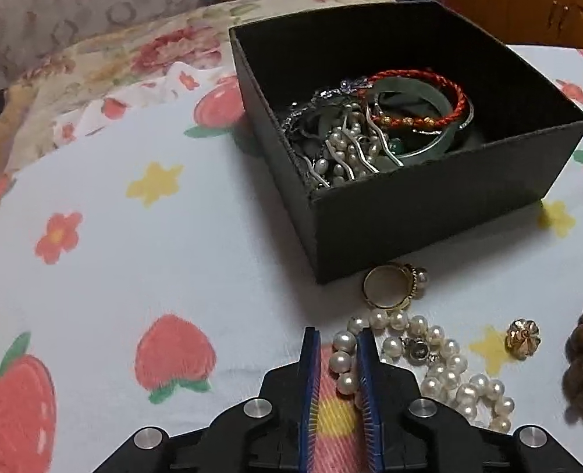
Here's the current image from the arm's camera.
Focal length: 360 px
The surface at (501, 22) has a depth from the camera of 46.4in.
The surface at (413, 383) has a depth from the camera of 3.3in.
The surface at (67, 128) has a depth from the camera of 25.9in.
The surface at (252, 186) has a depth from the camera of 6.9in.
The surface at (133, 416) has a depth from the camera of 4.7in.
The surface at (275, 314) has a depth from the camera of 5.4in.
